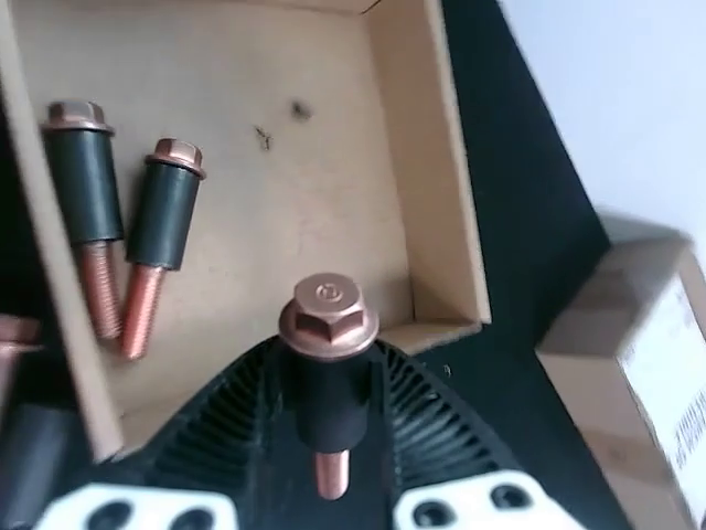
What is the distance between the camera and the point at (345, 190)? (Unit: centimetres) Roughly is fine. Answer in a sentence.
The distance between the lens and the point at (345, 190) is 26 centimetres.
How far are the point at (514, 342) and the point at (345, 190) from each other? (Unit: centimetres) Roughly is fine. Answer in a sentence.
The vector from the point at (514, 342) to the point at (345, 190) has a length of 15 centimetres.
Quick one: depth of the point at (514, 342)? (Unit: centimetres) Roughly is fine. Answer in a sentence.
Looking through the camera, the point at (514, 342) is about 31 centimetres away.
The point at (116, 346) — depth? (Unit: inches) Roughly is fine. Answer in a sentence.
Along the camera's viewing axis, the point at (116, 346) is 7 inches out.
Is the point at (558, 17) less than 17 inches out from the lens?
yes
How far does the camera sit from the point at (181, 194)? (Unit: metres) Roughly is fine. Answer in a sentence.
Looking through the camera, the point at (181, 194) is about 0.19 metres away.
